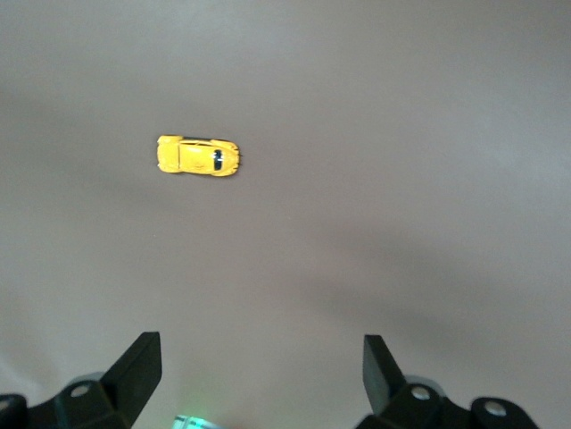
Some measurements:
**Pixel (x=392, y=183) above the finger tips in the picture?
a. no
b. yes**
b

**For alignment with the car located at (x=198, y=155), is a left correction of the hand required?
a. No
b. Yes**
b

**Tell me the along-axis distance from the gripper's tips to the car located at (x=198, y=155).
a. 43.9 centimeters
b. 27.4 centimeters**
b

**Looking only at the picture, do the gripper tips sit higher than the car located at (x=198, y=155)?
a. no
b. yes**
a

